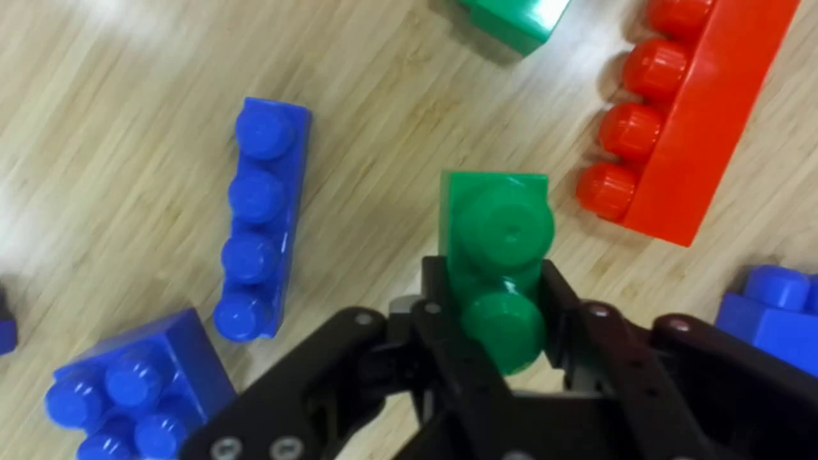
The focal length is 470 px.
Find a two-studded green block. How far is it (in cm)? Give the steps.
Position in the image: (501, 262)
Endpoints: (446, 268), (539, 276)
Size in the image = √((539 - 446)² + (276 - 268)²) = 93 px
True size ≈ 3.0 cm
Depth = focal length × true size / size in the image = 470 × 3.0 / 93 = 15.2 cm
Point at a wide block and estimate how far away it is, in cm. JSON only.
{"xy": [144, 386], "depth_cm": 22.0}
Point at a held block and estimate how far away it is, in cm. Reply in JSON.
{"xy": [501, 233], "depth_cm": 13.8}
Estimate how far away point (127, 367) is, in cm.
22.0
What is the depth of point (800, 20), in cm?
25.3
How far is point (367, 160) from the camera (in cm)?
25.8
